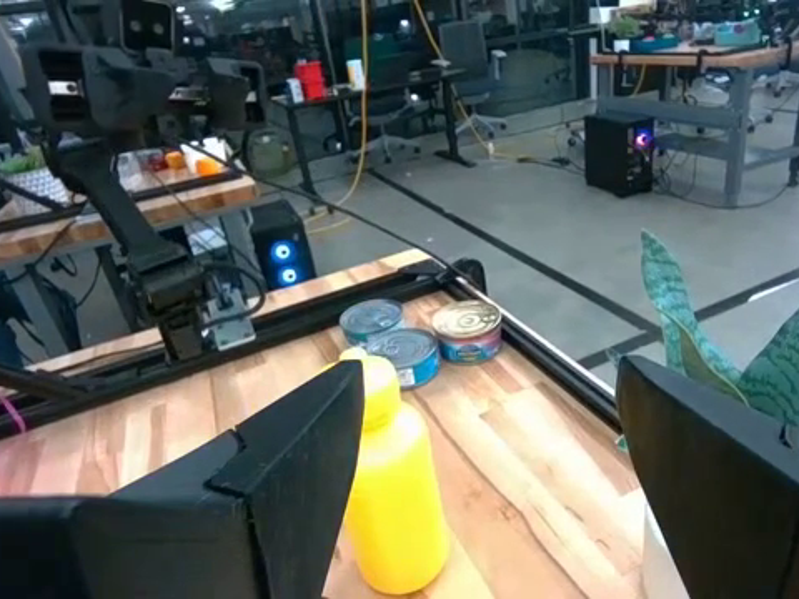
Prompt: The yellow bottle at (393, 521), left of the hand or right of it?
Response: left

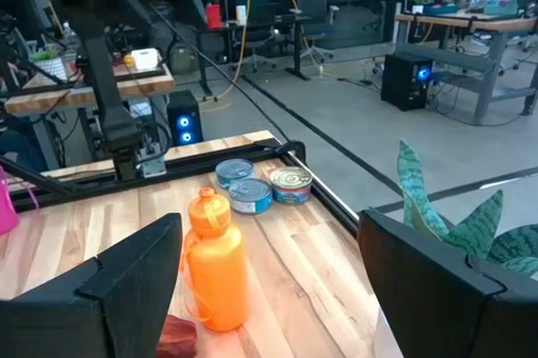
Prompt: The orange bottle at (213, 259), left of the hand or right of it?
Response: left

